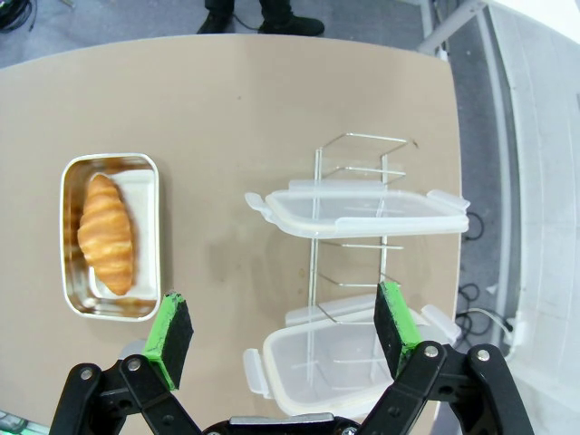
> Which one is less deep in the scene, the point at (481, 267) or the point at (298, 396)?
the point at (298, 396)
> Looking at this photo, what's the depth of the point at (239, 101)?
0.40 m
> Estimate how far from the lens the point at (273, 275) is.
0.39 m
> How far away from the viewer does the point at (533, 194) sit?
1.32 m
